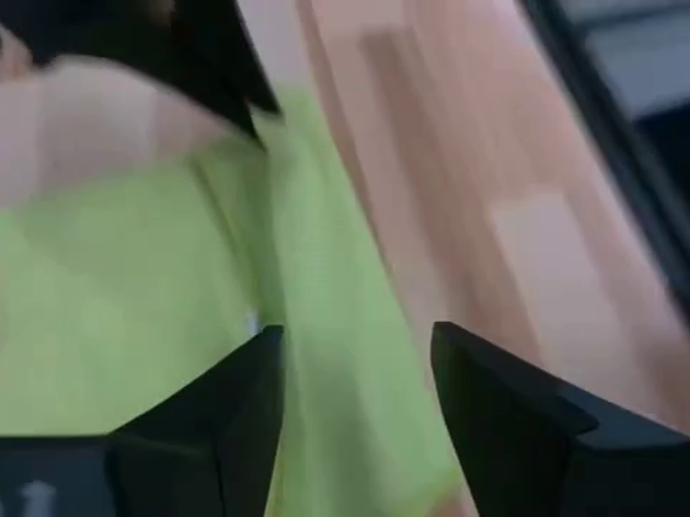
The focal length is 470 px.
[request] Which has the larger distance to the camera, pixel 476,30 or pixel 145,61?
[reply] Pixel 476,30.
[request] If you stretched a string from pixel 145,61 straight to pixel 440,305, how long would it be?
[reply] 12.5 centimetres.
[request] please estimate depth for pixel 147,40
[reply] 12.9 centimetres.
